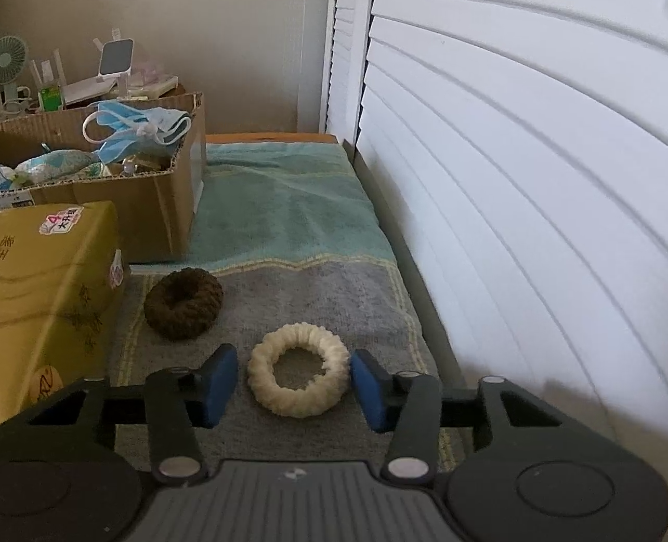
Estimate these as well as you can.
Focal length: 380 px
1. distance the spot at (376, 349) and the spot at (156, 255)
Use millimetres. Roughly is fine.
The distance is about 141 mm.
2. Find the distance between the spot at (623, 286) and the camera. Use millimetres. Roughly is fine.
95 mm or so.
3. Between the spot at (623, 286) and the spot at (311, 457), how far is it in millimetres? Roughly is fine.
Approximately 129 mm.
